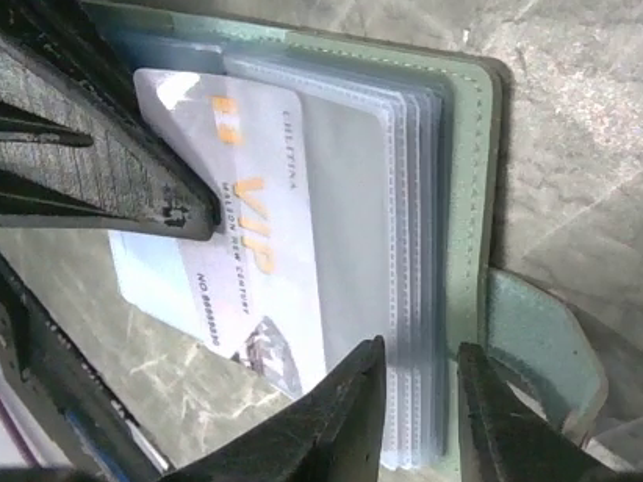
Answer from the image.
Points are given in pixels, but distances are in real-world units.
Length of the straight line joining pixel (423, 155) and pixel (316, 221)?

approximately 0.036 m

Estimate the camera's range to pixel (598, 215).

approximately 0.115 m

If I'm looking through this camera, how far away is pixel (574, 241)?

approximately 0.121 m

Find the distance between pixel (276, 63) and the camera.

approximately 0.154 m

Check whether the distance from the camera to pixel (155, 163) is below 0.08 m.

no

